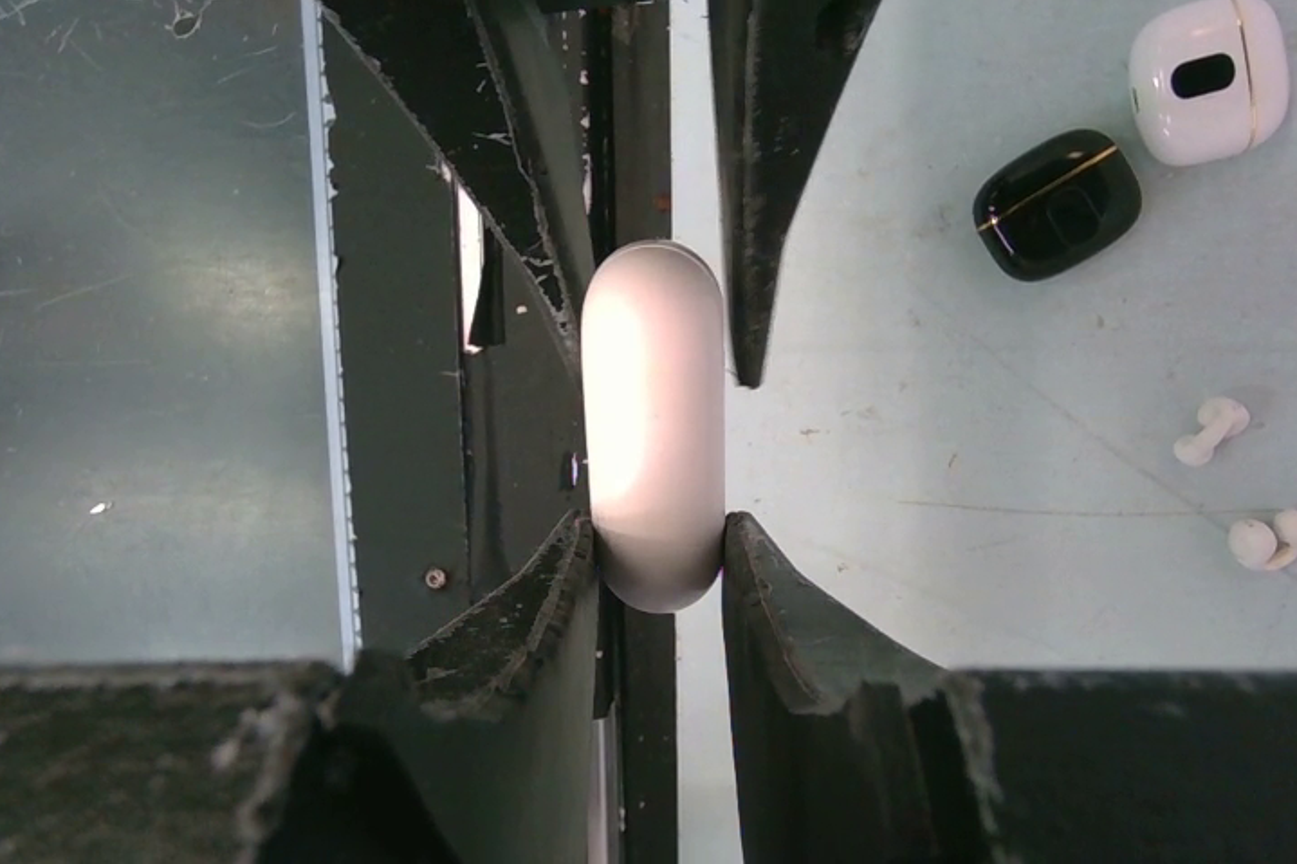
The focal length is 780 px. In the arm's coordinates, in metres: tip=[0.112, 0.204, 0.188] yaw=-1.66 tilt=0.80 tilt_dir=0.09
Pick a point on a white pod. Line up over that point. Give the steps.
White pod: at (650, 330)
Going straight down, the gripper lands at: (661, 525)
Offset right in the image ≈ 0.004 m
Offset up in the image ≈ 0.035 m
Image right, in the arm's axes = (cos(yaw), sin(yaw)) = (cos(-1.66), sin(-1.66)) = (-0.089, -0.996)
Image up, in the arm's axes = (-sin(yaw), cos(yaw)) = (0.996, -0.089)
Move = offset right · image right + offset up · image up = 0.004 · (-0.089, -0.996) + 0.035 · (0.996, -0.089) = (0.035, -0.007) m
Target = tip + move = (0.112, 0.204) + (0.035, -0.007) = (0.147, 0.197) m
Distance to move = √(0.035² + (-0.007)²) = 0.036 m
Already lined up (within 0.02 m)? 0.036 ≥ 0.02, so no
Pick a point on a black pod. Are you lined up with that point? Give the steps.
Black pod: at (1059, 204)
Going straight down, the gripper lands at: (661, 525)
Offset right in the image ≈ 0.114 m
Offset up in the image ≈ 0.084 m
Image right, in the arm's axes = (cos(yaw), sin(yaw)) = (cos(-1.66), sin(-1.66)) = (-0.089, -0.996)
Image up, in the arm's axes = (-sin(yaw), cos(yaw)) = (0.996, -0.089)
Move = offset right · image right + offset up · image up = 0.114 · (-0.089, -0.996) + 0.084 · (0.996, -0.089) = (0.074, -0.121) m
Target = tip + move = (0.112, 0.204) + (0.074, -0.121) = (0.186, 0.083) m
Distance to move = √(0.074² + (-0.121)²) = 0.142 m
Lined up (within 0.02 m)? 0.142 ≥ 0.02, so no
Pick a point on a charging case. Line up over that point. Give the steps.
Charging case: at (1207, 51)
Going straight down, the gripper lands at: (661, 525)
Offset right in the image ≈ 0.158 m
Offset up in the image ≈ 0.133 m
Image right, in the arm's axes = (cos(yaw), sin(yaw)) = (cos(-1.66), sin(-1.66)) = (-0.089, -0.996)
Image up, in the arm's axes = (-sin(yaw), cos(yaw)) = (0.996, -0.089)
Move = offset right · image right + offset up · image up = 0.158 · (-0.089, -0.996) + 0.133 · (0.996, -0.089) = (0.118, -0.169) m
Target = tip + move = (0.112, 0.204) + (0.118, -0.169) = (0.230, 0.035) m
Distance to move = √(0.118² + (-0.169)²) = 0.206 m
Already lined up (within 0.02 m)? 0.206 ≥ 0.02, so no
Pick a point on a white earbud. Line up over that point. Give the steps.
White earbud: at (1223, 417)
Going straight down, the gripper lands at: (661, 525)
Offset right in the image ≈ 0.174 m
Offset up in the image ≈ 0.009 m
Image right, in the arm's axes = (cos(yaw), sin(yaw)) = (cos(-1.66), sin(-1.66)) = (-0.089, -0.996)
Image up, in the arm's axes = (-sin(yaw), cos(yaw)) = (0.996, -0.089)
Move = offset right · image right + offset up · image up = 0.174 · (-0.089, -0.996) + 0.009 · (0.996, -0.089) = (-0.007, -0.174) m
Target = tip + move = (0.112, 0.204) + (-0.007, -0.174) = (0.105, 0.030) m
Distance to move = √((-0.007)² + (-0.174)²) = 0.174 m
Already lined up (within 0.02 m)? 0.174 ≥ 0.02, so no
